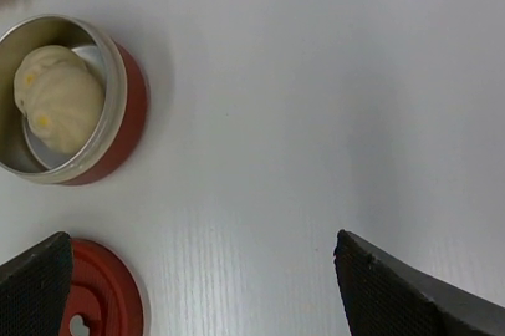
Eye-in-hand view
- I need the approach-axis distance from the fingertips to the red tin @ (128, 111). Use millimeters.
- 159 mm
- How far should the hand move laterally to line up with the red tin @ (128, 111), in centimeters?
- left 4.8 cm
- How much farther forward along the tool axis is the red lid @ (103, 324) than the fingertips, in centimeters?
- 5.6 cm
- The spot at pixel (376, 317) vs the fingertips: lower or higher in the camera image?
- lower
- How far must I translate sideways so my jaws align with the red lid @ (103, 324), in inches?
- left 2.7 in
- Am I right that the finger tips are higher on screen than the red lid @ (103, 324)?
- yes
